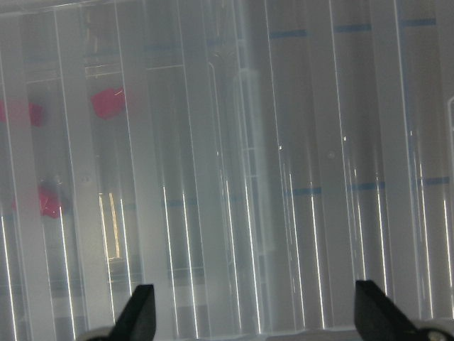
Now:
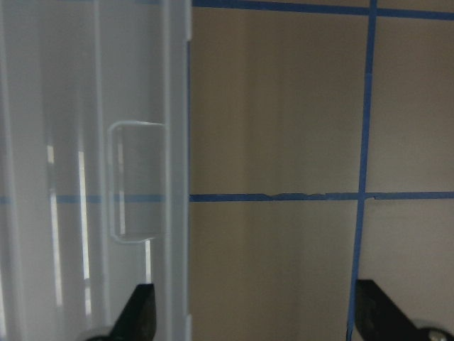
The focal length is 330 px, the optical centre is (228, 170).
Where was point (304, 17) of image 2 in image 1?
out of view
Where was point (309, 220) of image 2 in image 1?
out of view
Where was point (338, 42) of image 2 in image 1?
out of view
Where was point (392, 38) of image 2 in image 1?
out of view
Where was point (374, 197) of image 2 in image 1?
out of view
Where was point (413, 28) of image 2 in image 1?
out of view
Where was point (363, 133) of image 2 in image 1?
out of view
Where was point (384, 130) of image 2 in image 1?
out of view
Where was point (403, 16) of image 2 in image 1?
out of view
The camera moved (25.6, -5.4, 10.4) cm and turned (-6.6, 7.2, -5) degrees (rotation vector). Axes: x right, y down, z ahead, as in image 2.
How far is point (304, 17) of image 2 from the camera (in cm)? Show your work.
In image 1: out of view, so can't triangulate
Depth by eye ≈ 41.1 cm
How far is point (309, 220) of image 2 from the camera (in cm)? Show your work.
In image 1: out of view, so can't triangulate
Depth by eye ≈ 45.3 cm
